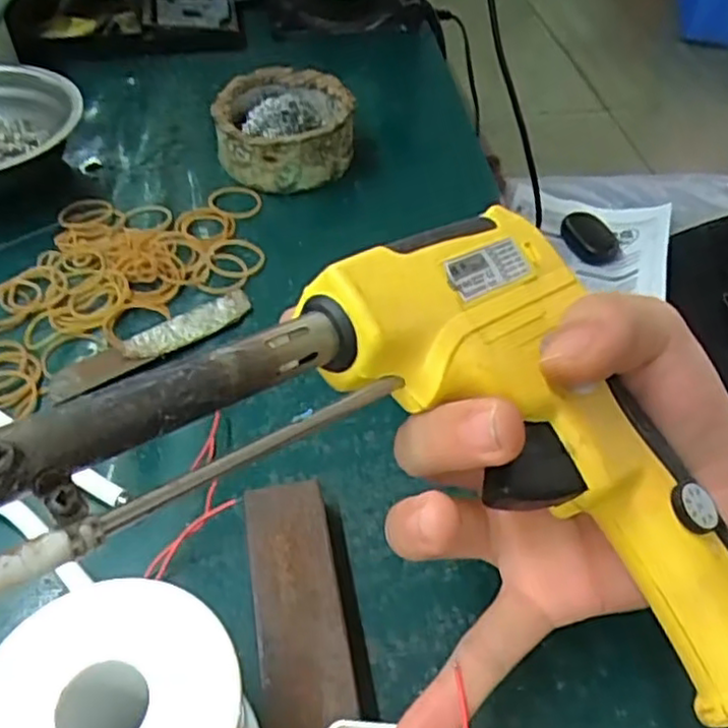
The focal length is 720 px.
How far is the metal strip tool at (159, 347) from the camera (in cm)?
34.0
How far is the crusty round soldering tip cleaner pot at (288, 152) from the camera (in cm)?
42.9
